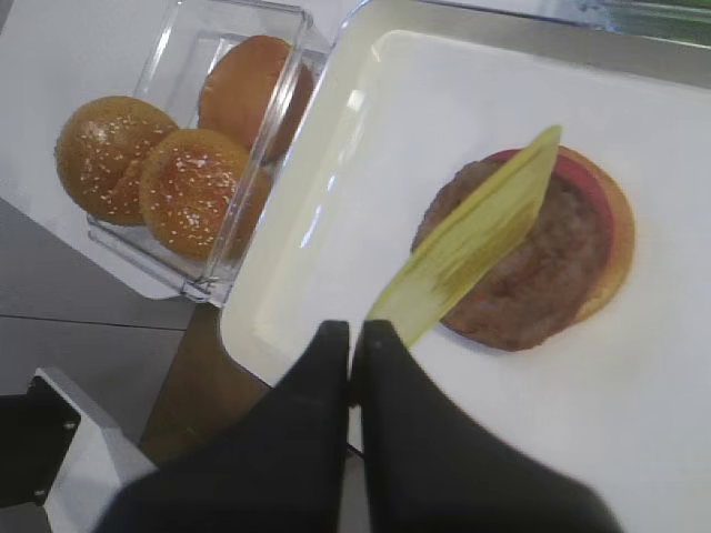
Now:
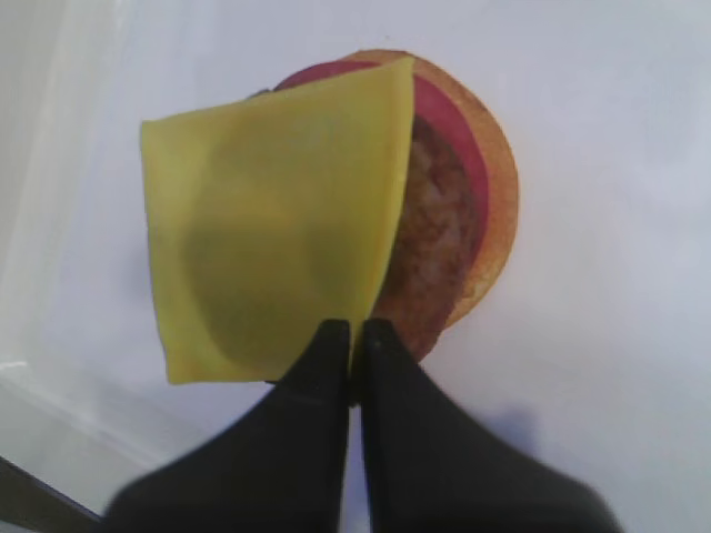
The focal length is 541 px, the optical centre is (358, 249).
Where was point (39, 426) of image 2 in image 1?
[286, 372]
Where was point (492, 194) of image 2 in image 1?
[616, 232]
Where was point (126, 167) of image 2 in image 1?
[368, 211]
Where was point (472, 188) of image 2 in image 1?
[603, 224]
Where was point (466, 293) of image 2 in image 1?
[596, 294]
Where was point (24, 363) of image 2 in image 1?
[279, 332]
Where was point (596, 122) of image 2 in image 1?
[690, 197]
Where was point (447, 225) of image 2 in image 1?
[585, 242]
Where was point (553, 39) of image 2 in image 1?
[663, 146]
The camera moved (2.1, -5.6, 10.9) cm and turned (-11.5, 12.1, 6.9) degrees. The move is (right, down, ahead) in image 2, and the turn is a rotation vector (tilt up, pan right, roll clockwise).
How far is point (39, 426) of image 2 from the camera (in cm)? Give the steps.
In image 1: (286, 372)
Lens distortion: small
With the camera's turn undone = (286, 372) rotated by (11.5, -12.1, -6.9) degrees = (178, 279)
Shift in y = 279 − 426 = -147 px
Pixels from centre = 279 − 249 = 30 px
Depth = (focal length × move down − pixels from centre × move ahead) / shift = (541 × (-5.6) − 30 × 10.9) / (-147) = (-3029.6 − 327) / (-147) = -3356.6 / (-147) = 22.8 cm
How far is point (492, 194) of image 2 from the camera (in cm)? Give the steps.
In image 1: (616, 232)
Lens distortion: small
With the camera's turn undone = (616, 232) rotated by (11.5, -12.1, -6.9) degrees = (482, 103)
Shift in y = 103 − 194 = -91 px
Pixels from centre = 103 − 249 = -146 px
Depth = (focal length × move down − pixels from centre × move ahead) / shift = (541 × (-5.6) − (-146) × 10.9) / (-91) = (-3029.6 − (-1591.4)) / (-91) = -1438.2 / (-91) = 15.8 cm
